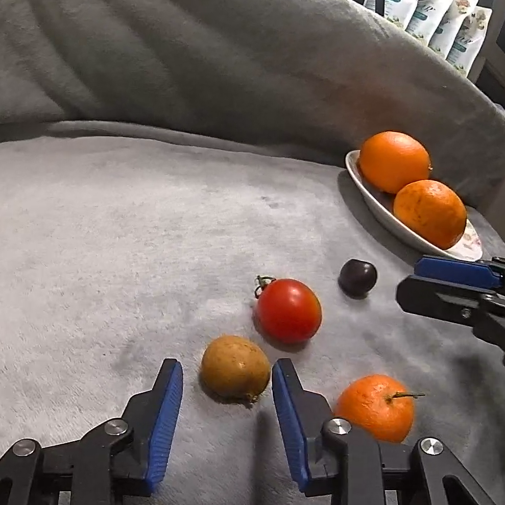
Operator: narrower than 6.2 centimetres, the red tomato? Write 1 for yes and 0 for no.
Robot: 1
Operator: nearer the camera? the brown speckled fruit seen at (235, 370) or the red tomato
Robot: brown speckled fruit
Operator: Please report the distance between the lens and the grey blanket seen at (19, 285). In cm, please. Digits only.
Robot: 13.8
